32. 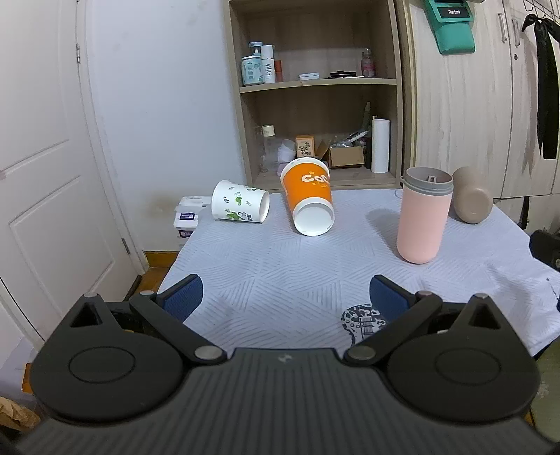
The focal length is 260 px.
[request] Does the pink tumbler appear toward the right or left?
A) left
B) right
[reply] B) right
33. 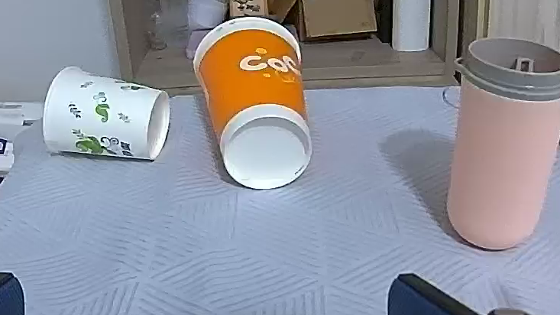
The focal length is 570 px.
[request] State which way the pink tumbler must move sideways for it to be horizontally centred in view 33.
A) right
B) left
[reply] B) left
